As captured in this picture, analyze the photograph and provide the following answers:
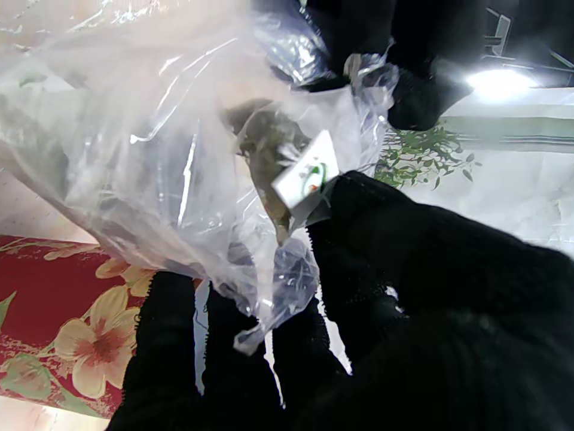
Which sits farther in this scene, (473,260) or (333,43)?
(333,43)

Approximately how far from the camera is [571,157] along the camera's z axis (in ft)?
2.156

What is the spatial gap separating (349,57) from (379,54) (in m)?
0.012

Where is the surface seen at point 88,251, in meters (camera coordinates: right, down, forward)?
(-0.125, 0.022, 0.211)

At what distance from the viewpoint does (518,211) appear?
22.93 inches

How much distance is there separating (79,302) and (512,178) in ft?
2.422

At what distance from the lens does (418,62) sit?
0.449 feet

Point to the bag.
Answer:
(109, 150)

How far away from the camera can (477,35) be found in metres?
0.132

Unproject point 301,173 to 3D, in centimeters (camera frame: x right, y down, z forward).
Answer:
(0.5, -1.3, 10.1)

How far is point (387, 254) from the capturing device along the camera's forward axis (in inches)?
2.98

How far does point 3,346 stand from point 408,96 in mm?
236

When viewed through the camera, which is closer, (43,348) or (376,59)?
(376,59)

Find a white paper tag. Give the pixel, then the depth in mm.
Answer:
[307,173], 102 mm

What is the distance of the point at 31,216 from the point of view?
0.906 ft

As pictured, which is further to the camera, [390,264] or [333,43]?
[333,43]

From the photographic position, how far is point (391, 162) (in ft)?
2.357

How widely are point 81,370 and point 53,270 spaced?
6.3 centimetres

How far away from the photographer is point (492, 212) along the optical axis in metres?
0.587
